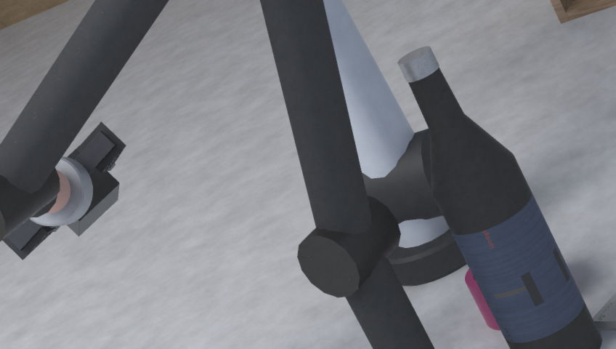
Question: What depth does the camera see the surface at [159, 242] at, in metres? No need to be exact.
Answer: 2.2 meters

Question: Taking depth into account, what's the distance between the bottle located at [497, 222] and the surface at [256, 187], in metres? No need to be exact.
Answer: 1.0 meters

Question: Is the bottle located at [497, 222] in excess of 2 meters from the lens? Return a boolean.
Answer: False

